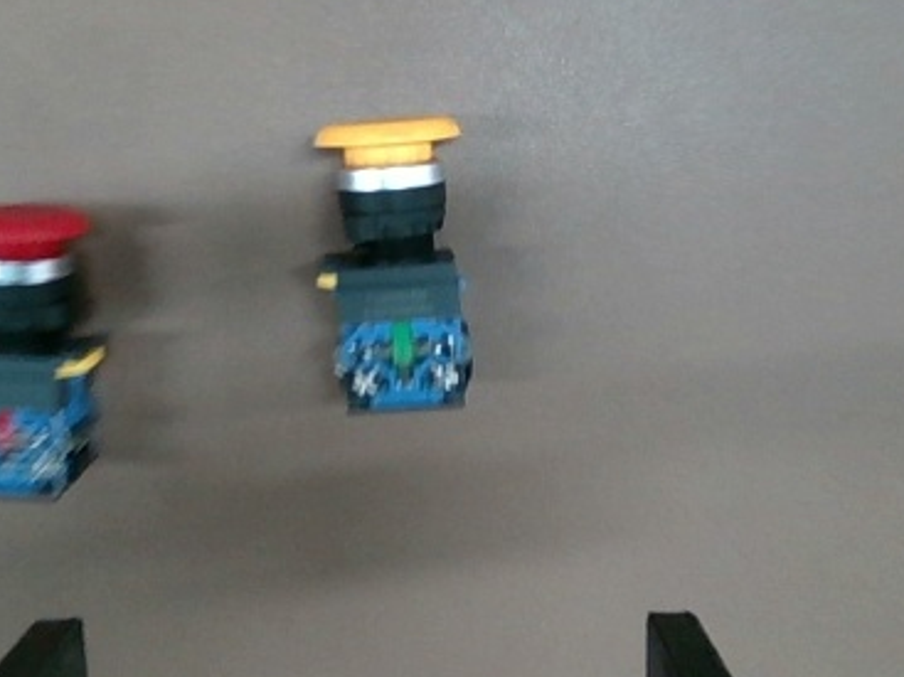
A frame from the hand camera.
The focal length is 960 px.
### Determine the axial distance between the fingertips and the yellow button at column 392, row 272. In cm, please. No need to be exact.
Around 10 centimetres.

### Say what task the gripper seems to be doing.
It seems to be approaching push-button switches lying on a flat surface, probably to pick one up.

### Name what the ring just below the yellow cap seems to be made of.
Silvery metal

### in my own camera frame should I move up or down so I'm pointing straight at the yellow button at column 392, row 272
Up.

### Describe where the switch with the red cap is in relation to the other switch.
It is to the left of the other switch and slightly lower in the view, partly cut off by the photo's edge.

